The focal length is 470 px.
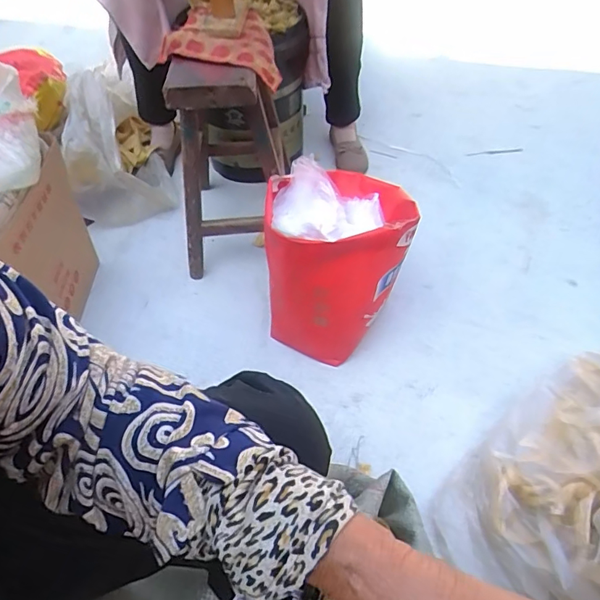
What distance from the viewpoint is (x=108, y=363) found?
28.9cm

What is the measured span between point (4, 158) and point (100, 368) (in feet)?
1.860

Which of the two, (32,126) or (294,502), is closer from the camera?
(294,502)

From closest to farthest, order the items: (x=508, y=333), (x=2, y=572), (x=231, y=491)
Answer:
(x=231, y=491) < (x=2, y=572) < (x=508, y=333)

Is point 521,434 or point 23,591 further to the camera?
point 521,434

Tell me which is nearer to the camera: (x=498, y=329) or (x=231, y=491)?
(x=231, y=491)

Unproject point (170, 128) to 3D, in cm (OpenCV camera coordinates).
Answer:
(-33.9, -44.8, 121.5)

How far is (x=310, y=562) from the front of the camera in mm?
214

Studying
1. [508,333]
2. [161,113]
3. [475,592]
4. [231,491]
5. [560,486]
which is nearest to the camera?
[475,592]

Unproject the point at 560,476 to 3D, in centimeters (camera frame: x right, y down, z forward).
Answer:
(37.2, 25.2, 66.7)

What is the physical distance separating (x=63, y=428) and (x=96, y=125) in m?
0.976

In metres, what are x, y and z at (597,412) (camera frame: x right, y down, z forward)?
(0.469, 0.176, 0.734)

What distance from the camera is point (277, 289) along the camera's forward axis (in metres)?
0.808

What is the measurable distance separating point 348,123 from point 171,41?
2.213 ft

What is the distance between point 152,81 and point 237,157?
261mm

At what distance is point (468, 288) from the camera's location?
1.009 m

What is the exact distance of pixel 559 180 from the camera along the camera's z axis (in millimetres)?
1270

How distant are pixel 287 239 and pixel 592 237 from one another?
815mm

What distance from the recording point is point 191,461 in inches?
9.80

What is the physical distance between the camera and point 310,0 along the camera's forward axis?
39.45 inches

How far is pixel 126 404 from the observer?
0.274m

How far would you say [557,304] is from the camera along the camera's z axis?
3.243ft

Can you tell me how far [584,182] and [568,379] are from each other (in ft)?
2.344
